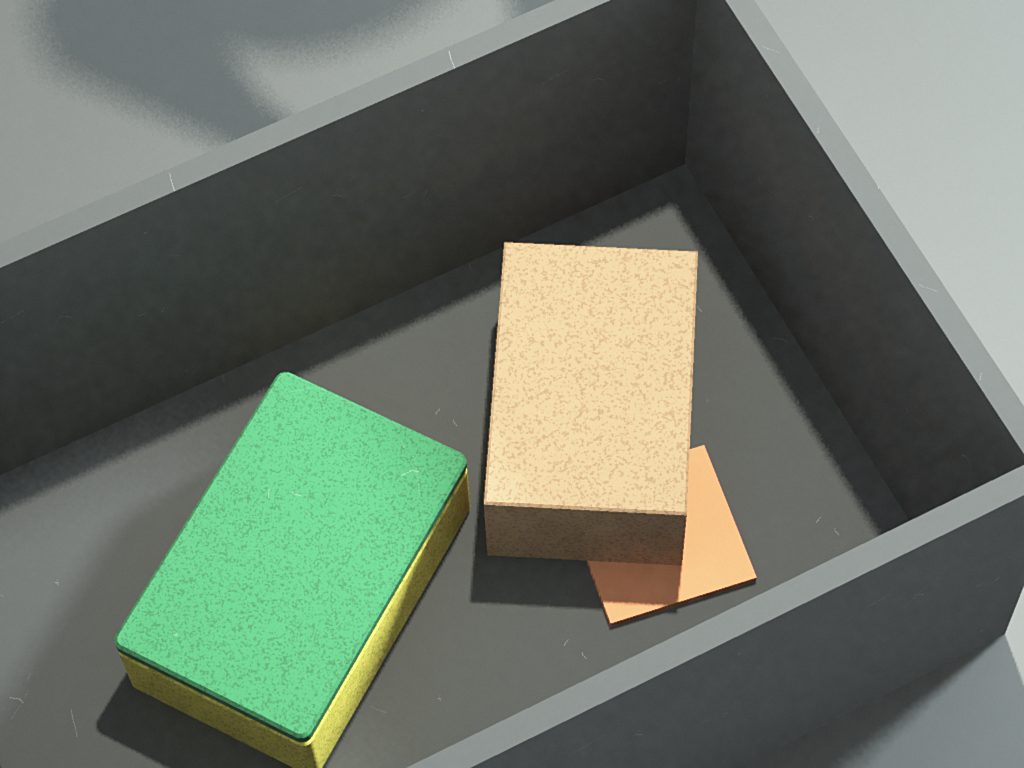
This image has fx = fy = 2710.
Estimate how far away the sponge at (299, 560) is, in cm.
81.9
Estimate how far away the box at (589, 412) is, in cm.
84.3
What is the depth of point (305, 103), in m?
0.928
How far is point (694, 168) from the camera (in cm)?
90.3
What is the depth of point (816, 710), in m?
0.807
